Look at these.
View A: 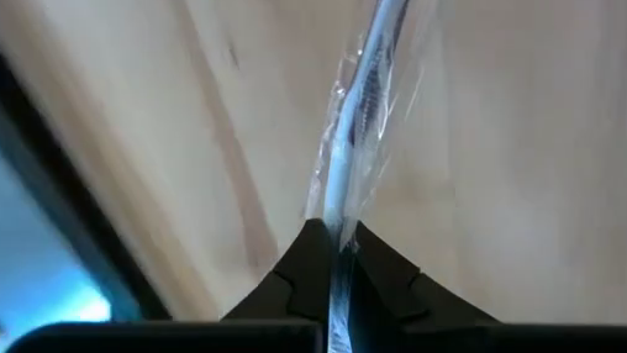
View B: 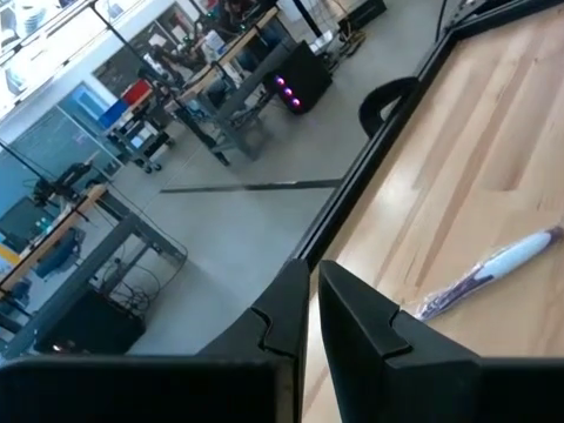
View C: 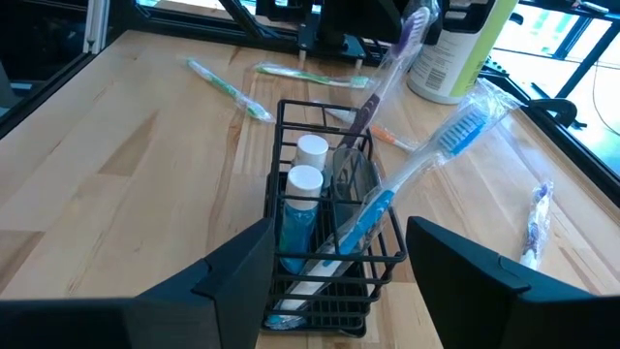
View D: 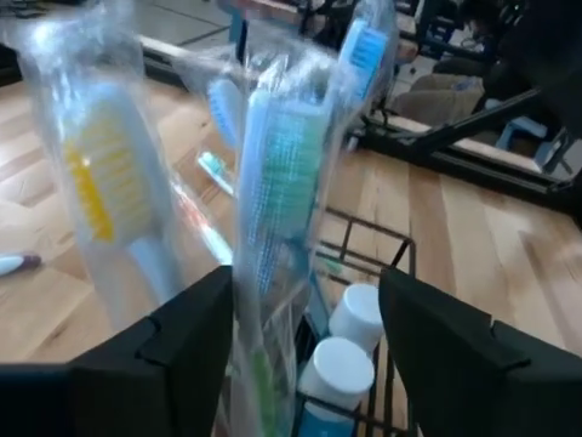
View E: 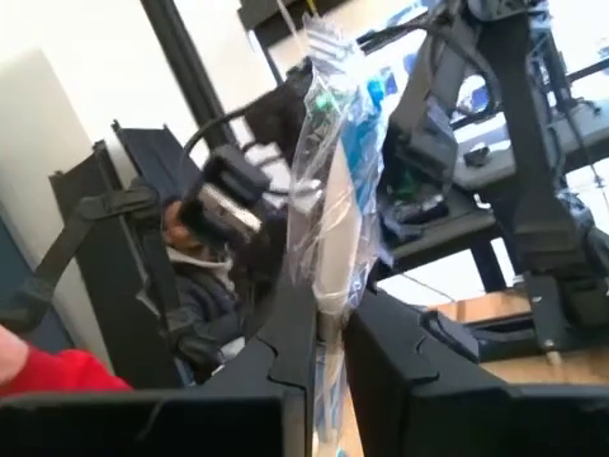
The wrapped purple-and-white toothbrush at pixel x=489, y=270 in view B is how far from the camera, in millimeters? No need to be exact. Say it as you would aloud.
Two hundred eighty-eight millimetres
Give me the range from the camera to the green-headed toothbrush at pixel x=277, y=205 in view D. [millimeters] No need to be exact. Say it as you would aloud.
Ninety-nine millimetres
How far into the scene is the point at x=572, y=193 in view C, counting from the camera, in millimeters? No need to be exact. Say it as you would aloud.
Four hundred nineteen millimetres
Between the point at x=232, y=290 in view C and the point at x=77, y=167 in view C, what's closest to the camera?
The point at x=232, y=290 in view C
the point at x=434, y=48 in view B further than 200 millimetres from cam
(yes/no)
Yes
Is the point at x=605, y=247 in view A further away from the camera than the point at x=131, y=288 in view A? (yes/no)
No
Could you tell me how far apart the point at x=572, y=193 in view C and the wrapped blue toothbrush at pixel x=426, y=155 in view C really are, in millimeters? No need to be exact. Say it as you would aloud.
Three hundred eighty-two millimetres
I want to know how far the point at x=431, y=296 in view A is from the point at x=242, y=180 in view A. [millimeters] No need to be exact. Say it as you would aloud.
One hundred twenty-seven millimetres
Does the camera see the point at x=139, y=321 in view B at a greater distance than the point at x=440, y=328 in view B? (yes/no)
Yes
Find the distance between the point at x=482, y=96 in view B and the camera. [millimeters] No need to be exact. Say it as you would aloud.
Four hundred sixty-three millimetres
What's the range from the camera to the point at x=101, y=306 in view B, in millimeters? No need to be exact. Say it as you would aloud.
Two thousand six hundred forty-seven millimetres
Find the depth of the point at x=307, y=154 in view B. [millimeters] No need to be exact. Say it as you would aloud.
Two thousand nine hundred twenty-three millimetres
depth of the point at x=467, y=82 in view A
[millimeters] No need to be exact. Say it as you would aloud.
One hundred thirty-seven millimetres
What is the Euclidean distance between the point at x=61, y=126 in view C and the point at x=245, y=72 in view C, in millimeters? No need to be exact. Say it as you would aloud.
Two hundred sixty-one millimetres
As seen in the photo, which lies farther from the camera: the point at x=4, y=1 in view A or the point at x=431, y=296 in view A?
The point at x=4, y=1 in view A
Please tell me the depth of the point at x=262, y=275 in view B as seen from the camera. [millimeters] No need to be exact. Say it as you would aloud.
Two thousand one hundred eighty-six millimetres
